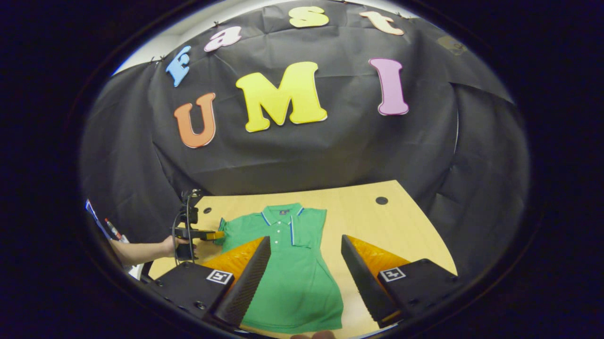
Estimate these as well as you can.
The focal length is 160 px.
Let me know whether point [202, 108] is farther from the camera than 10 inches. (Y/N) Y
Work out which of point [282, 238] and point [242, 215] is closer to the camera. Point [282, 238]
Which lies at a shorter distance from the camera: point [307, 280] or point [212, 255]? Point [307, 280]
Next, the distance between point [212, 255] and point [307, 280]. 14.0 inches
